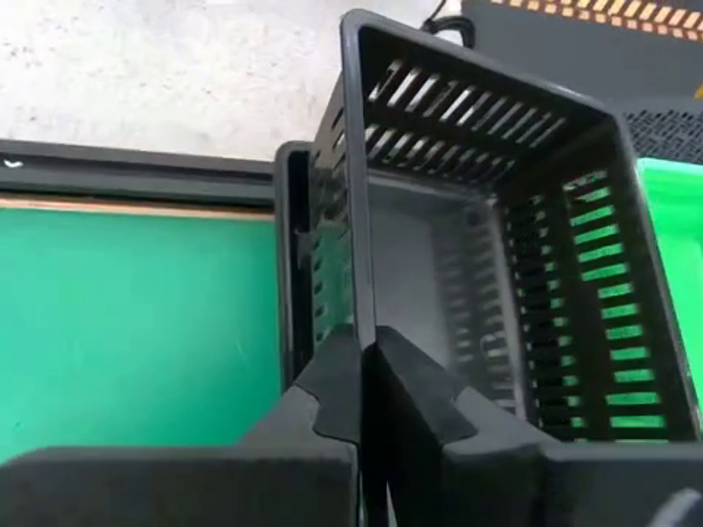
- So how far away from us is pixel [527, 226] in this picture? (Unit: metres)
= 0.192
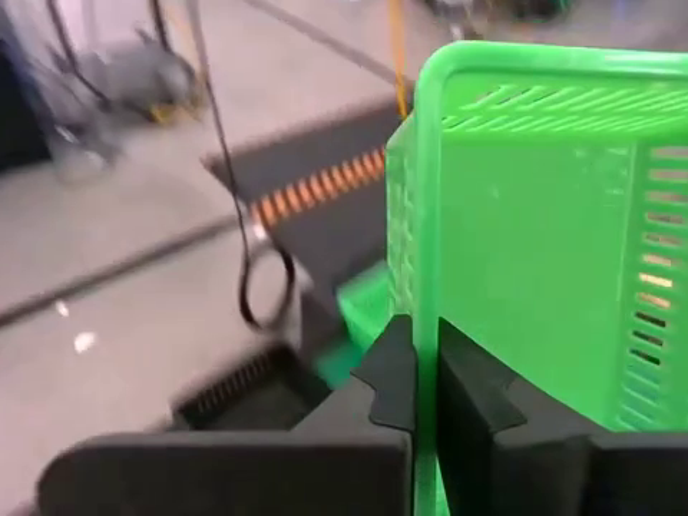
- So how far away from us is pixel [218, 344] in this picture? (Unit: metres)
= 1.503
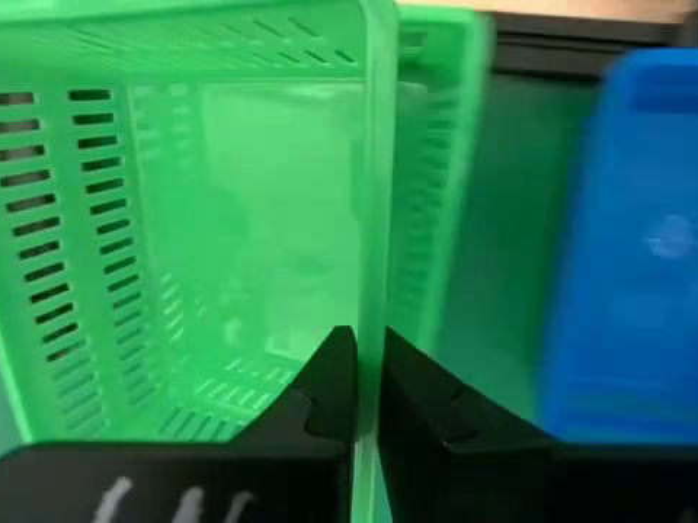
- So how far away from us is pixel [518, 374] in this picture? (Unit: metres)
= 0.238
